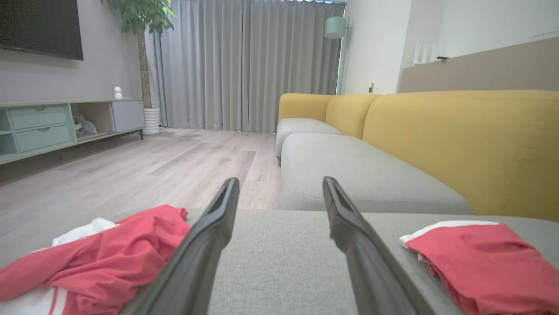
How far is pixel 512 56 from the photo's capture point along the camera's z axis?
0.844 m

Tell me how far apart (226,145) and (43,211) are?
1759mm

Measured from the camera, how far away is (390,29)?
73.63 inches

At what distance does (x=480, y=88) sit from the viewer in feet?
3.290

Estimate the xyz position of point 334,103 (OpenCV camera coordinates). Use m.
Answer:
(0.622, -0.710, 2.394)

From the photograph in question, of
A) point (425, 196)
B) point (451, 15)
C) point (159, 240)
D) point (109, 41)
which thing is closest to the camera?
point (159, 240)

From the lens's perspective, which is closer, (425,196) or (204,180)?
(425,196)

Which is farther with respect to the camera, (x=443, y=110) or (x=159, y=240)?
(x=443, y=110)

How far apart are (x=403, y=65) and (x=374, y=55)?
0.602 meters

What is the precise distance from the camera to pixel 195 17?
3.189m

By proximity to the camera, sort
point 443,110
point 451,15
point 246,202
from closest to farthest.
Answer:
point 443,110, point 246,202, point 451,15

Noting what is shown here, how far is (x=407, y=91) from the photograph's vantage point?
1.605m

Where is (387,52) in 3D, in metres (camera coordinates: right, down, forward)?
(0.976, -1.032, 1.893)

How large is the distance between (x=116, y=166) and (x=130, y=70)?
1822 mm

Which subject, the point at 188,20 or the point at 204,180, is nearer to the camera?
the point at 204,180

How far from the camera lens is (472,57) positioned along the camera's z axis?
1.056m

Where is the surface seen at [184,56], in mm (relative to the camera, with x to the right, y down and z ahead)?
(-1504, -1746, 3329)

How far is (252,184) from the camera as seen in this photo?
1.519m

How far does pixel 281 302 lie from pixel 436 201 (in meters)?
0.611

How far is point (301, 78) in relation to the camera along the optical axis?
3.466 metres

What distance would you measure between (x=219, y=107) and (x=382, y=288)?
377.6cm

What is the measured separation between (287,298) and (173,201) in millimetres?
1157

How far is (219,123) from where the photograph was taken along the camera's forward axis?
361.3 cm
